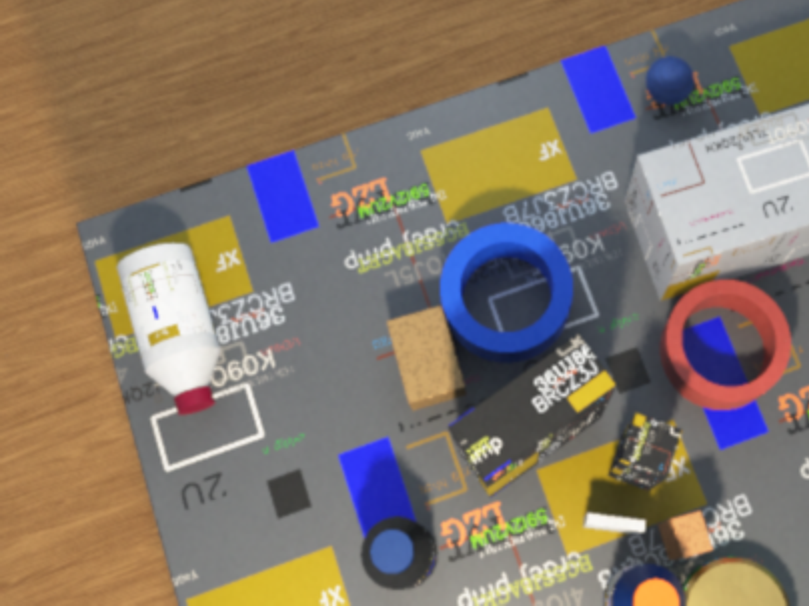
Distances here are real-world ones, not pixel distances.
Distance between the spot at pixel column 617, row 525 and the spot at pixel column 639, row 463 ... 81mm
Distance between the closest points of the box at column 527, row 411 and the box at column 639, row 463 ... 21mm
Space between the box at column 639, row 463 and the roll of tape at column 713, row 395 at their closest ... 46mm
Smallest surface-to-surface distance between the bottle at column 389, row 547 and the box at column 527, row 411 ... 55mm
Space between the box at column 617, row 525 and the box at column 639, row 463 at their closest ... 28mm
